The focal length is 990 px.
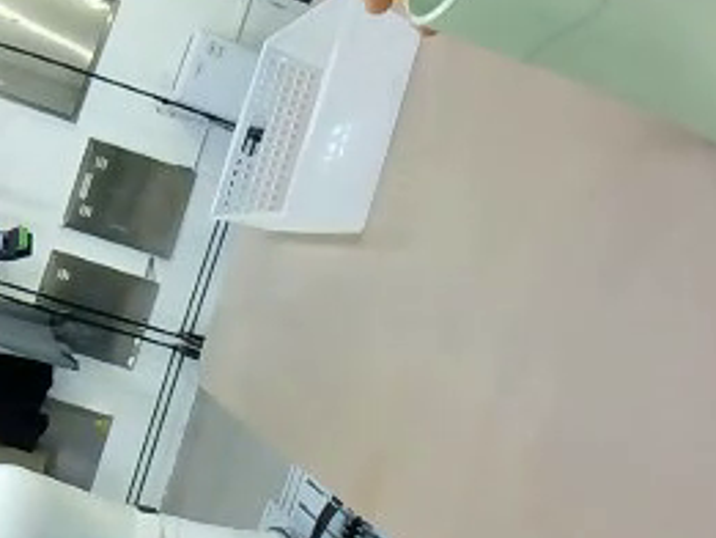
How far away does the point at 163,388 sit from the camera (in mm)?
4314

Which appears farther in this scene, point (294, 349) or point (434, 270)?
point (294, 349)

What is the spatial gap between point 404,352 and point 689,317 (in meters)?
0.287

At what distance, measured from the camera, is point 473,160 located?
689mm

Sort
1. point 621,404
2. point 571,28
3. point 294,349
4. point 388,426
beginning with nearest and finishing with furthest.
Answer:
point 571,28, point 621,404, point 388,426, point 294,349

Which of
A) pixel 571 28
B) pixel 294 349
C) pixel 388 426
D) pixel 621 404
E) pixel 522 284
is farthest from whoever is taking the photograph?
pixel 294 349

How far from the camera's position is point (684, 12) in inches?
14.91

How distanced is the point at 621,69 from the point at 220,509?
343.2 cm

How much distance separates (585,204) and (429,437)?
0.181 metres

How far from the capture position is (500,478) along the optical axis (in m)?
0.533

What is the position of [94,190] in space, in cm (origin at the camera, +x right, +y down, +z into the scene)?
(-114.2, -34.5, 424.2)

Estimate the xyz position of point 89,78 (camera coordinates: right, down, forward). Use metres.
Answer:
(-1.167, -0.844, 4.220)

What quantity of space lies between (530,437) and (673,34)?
0.233m

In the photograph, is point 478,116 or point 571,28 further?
point 478,116

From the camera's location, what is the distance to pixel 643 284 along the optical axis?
1.559 feet

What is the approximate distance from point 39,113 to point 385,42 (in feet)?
11.995

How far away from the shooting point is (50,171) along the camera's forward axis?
13.719 feet

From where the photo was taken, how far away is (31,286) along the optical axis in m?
4.145

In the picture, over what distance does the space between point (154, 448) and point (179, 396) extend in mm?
259

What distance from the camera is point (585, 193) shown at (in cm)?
54.7

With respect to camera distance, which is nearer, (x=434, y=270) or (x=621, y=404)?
(x=621, y=404)

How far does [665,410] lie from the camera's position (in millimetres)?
430

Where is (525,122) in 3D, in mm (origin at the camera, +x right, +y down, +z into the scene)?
(109, -94, 635)
